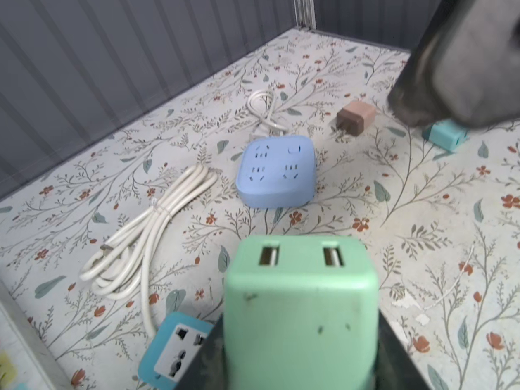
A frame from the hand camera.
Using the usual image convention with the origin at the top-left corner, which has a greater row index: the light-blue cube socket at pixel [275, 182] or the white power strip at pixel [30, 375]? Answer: The white power strip.
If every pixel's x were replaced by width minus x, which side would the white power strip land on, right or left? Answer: Right.
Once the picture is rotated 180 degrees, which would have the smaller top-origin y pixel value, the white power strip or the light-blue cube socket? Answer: The white power strip.
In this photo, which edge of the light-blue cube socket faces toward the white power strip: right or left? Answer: Left.
